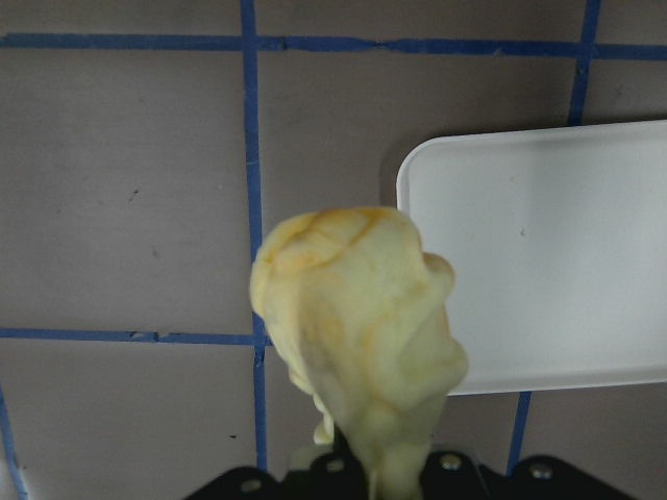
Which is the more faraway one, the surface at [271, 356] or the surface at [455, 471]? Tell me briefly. The surface at [271, 356] is further.
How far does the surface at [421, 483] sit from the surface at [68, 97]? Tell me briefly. 14.6in
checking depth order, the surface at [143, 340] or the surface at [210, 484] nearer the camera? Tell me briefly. It's the surface at [210, 484].
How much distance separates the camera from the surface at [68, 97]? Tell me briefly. Roughly 14.1in from the viewpoint.
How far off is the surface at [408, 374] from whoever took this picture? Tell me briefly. It's 5.0in away.
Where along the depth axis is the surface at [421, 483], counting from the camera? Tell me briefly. Close to 4.3in.
